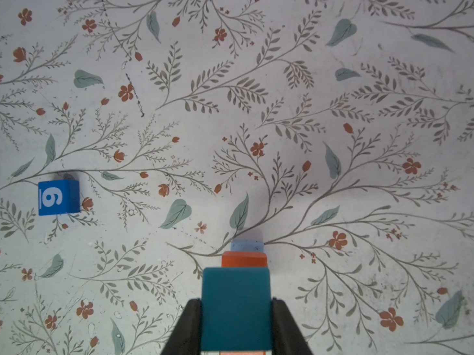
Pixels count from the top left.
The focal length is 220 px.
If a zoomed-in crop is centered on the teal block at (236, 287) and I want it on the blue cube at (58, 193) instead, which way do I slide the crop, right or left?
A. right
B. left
B
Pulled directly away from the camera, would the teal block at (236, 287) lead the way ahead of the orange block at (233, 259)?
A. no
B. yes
A
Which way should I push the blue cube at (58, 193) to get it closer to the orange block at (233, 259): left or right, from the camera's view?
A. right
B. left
A
